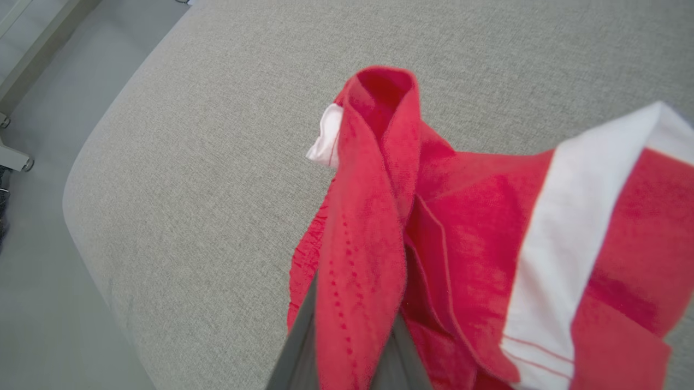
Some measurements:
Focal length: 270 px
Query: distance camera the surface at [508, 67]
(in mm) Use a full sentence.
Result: The surface at [508, 67] appears at a camera distance of 180 mm.
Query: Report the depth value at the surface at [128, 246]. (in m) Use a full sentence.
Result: The depth of the surface at [128, 246] is 0.251 m.
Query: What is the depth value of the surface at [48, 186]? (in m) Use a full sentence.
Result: Measured from the camera, the surface at [48, 186] is 1.056 m away.
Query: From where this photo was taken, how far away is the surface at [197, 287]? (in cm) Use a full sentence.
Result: The surface at [197, 287] has a depth from the camera of 19.9 cm.
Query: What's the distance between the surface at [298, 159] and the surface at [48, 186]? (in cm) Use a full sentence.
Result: Measured in 3D, the distance from the surface at [298, 159] to the surface at [48, 186] is 146.6 cm.
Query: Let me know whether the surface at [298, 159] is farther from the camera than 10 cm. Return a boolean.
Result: True
